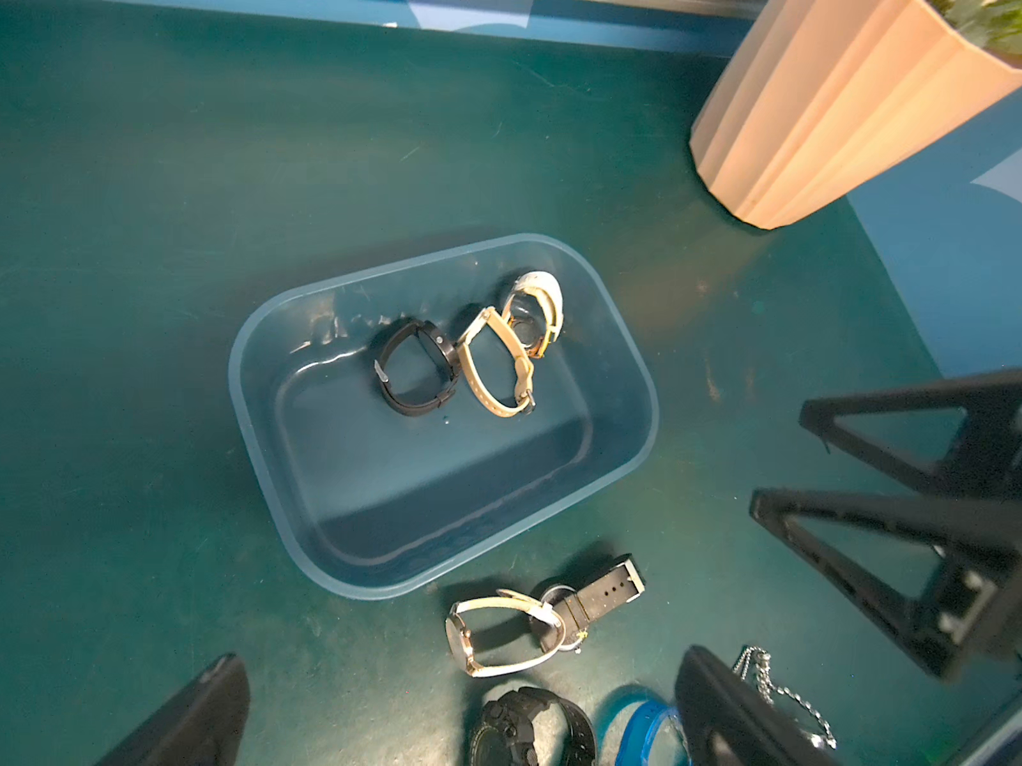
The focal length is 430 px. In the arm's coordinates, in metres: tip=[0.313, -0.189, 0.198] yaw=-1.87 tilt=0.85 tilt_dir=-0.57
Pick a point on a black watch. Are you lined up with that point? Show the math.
Black watch: at (501, 740)
Where the gripper would land if it went straight down: (390, 604)
Gap right in the image ≈ 0.066 m
Gap up in the image ≈ -0.065 m
Image right, in the arm's axes = (cos(yaw), sin(yaw)) = (cos(-1.87), sin(-1.87)) = (-0.295, -0.956)
Image up, in the arm's axes = (-sin(yaw), cos(yaw)) = (0.956, -0.295)
Move = gap right * image right + gap up * image up = 0.066 * (-0.295, -0.956) + (-0.065) * (0.956, -0.295) = (-0.082, -0.044) m
Goal = tip + move = (0.313, -0.189) + (-0.082, -0.044) = (0.231, -0.233) m
Length of the move = sqrt((-0.082)^2 + (-0.044)^2) = 0.093 m
Lined up (within 0.02 m)? 0.093 >= 0.02, so no
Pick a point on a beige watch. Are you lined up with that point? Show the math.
Beige watch: at (489, 317)
Where the gripper would land if it went straight down: (390, 604)
Gap right in the image ≈ 0.067 m
Gap up in the image ≈ 0.174 m
Image right, in the arm's axes = (cos(yaw), sin(yaw)) = (cos(-1.87), sin(-1.87)) = (-0.295, -0.956)
Image up, in the arm's axes = (-sin(yaw), cos(yaw)) = (0.956, -0.295)
Move = gap right * image right + gap up * image up = 0.067 * (-0.295, -0.956) + 0.174 * (0.956, -0.295) = (0.147, -0.115) m
Goal = tip + move = (0.313, -0.189) + (0.147, -0.115) = (0.460, -0.304) m
Length of the move = sqrt(0.147^2 + (-0.115)^2) = 0.187 m
Lined up (within 0.02 m)? 0.187 >= 0.02, so no
